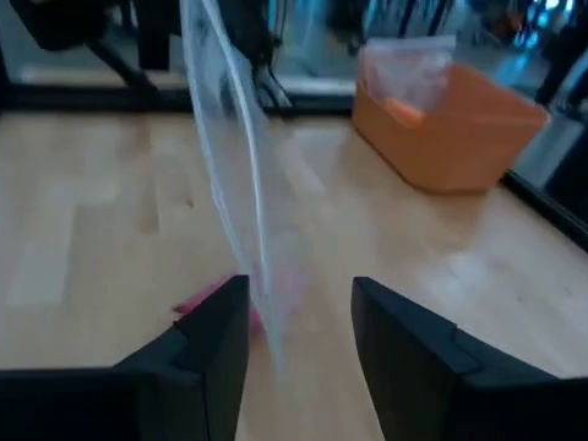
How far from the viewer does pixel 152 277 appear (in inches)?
14.25

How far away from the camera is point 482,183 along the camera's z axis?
0.583 m

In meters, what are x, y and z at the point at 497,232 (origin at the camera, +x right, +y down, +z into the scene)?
(0.260, 0.015, 0.530)

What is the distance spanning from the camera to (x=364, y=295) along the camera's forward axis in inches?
3.72

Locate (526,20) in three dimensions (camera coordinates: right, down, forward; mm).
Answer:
(2612, -2267, 4682)

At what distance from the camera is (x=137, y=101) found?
0.610 m

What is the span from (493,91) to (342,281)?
0.426m

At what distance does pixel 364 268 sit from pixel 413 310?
1.140 feet

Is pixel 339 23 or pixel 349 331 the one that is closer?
pixel 349 331

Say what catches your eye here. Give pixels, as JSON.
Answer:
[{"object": "pink roll", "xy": [196, 301]}, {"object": "bag", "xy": [229, 159]}]

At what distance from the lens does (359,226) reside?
48.5 cm

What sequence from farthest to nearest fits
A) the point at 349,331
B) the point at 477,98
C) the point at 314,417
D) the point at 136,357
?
the point at 477,98
the point at 349,331
the point at 314,417
the point at 136,357

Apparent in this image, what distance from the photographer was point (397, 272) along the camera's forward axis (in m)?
0.431

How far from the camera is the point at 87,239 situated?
0.384m

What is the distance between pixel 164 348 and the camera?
0.063 m

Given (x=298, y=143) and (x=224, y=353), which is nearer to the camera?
(x=224, y=353)

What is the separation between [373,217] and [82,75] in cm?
54.0

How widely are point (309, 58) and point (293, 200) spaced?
11.766 feet
